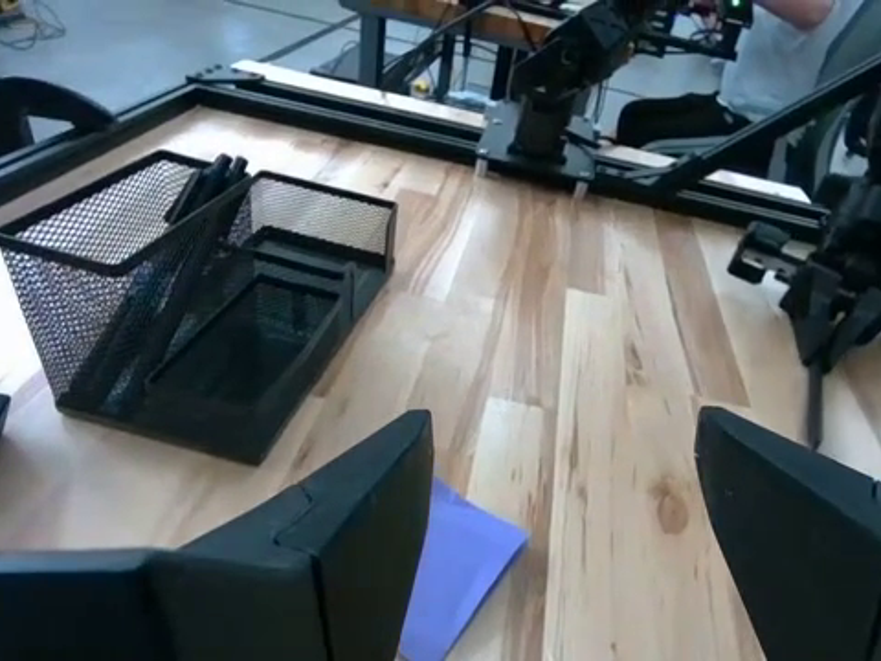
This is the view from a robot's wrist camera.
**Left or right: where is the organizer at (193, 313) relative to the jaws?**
Left.

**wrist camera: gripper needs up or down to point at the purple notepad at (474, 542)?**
Down.

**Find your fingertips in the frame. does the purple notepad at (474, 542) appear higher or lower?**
Lower.

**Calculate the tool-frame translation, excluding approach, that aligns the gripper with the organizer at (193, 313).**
Left: 0.182 m and down: 0.039 m.

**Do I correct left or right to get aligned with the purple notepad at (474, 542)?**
Left.

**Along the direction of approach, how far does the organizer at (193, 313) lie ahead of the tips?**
Approx. 0.197 m.

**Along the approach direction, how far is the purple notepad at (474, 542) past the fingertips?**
Approx. 0.138 m.

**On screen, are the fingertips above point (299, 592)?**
Yes.

